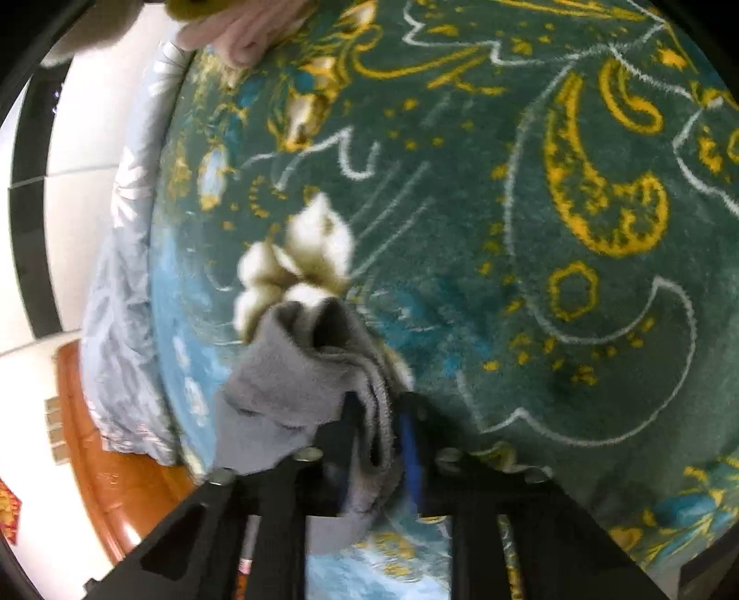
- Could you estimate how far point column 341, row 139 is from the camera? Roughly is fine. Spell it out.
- ten centimetres
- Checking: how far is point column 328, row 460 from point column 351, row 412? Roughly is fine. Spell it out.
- three centimetres
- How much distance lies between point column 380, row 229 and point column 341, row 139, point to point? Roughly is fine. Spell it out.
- five centimetres
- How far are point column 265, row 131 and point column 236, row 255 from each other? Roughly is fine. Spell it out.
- nine centimetres
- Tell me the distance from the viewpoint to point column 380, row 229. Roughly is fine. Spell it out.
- ten centimetres
